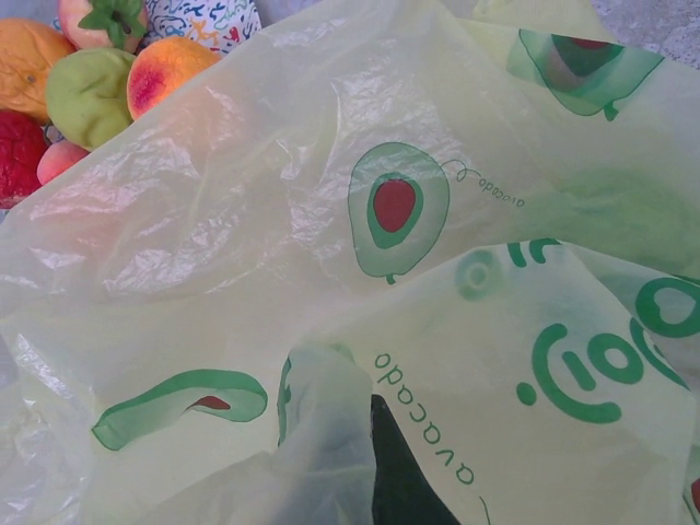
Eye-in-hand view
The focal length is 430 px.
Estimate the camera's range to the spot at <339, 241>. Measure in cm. Approximately 21 centimeters.
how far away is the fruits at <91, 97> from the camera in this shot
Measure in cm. Approximately 24 centimeters.
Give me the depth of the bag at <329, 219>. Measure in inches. Approximately 8 inches.
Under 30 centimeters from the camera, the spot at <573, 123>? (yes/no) Yes.
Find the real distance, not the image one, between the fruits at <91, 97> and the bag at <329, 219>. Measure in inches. Approximately 6 inches.
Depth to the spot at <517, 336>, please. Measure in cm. Approximately 14 centimeters.
